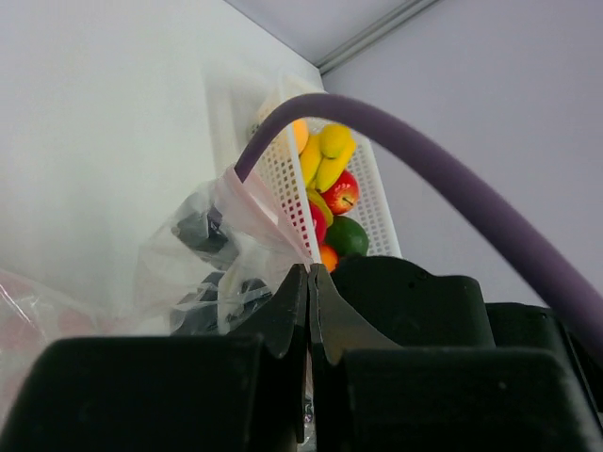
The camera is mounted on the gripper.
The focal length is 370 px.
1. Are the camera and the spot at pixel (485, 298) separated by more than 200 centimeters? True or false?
False
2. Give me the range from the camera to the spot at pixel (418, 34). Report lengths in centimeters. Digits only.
79.9
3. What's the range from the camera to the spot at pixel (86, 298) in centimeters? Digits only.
31.4
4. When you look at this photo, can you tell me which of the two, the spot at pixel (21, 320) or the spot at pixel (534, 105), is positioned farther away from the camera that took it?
spot at pixel (534, 105)
